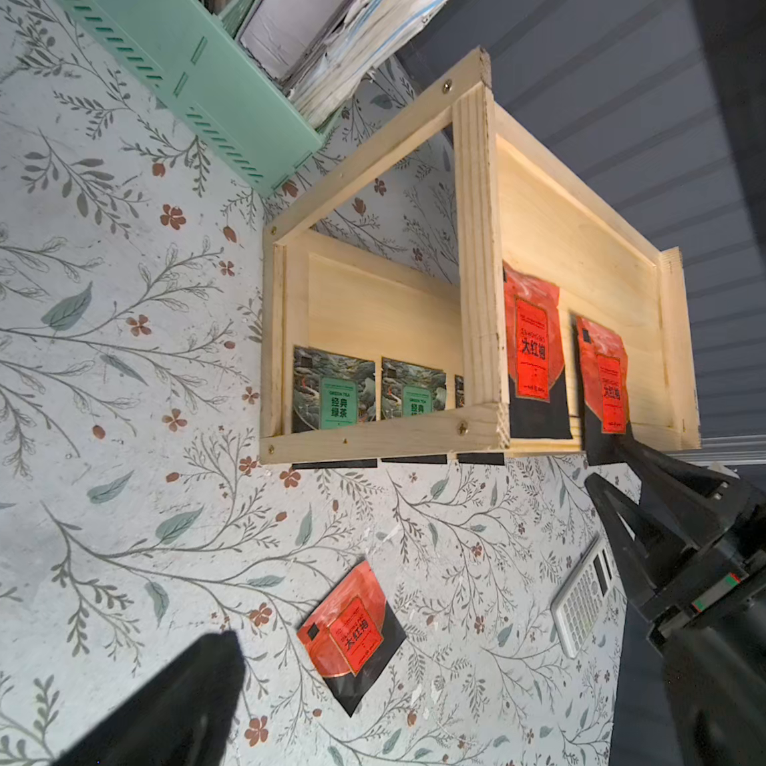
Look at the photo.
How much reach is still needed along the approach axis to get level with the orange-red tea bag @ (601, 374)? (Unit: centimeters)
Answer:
21.1 cm
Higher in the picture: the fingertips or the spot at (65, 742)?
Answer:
the fingertips
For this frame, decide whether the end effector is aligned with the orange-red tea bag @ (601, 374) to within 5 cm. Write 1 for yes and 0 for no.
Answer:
0
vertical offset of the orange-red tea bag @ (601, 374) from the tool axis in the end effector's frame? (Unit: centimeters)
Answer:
3.2 cm down
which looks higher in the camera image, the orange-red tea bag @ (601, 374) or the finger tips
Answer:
the orange-red tea bag @ (601, 374)
